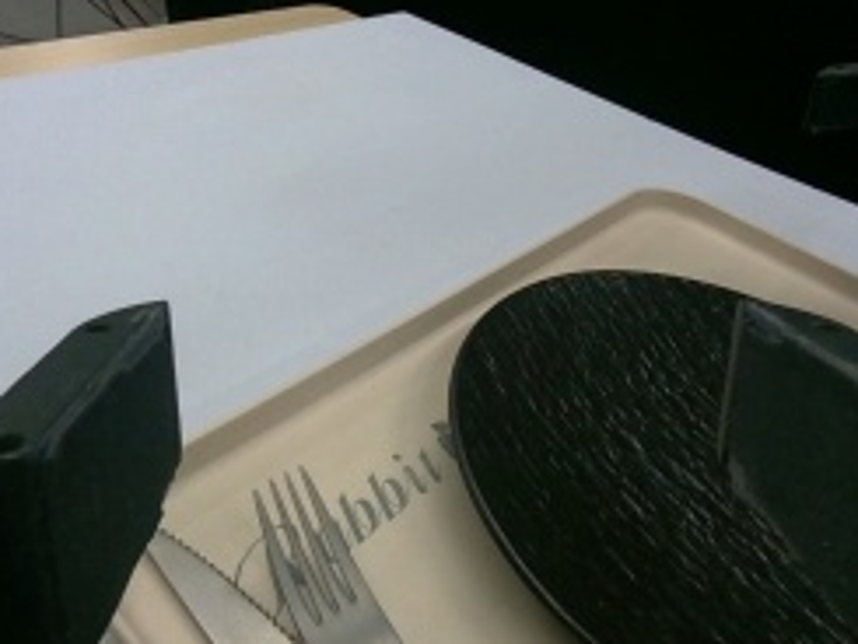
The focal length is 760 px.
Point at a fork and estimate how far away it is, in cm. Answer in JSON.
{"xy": [344, 628], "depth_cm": 20.9}
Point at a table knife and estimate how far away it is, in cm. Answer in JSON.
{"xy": [215, 610], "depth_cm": 20.6}
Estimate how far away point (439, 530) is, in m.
0.24
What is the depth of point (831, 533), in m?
0.08
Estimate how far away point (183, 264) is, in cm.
33.6
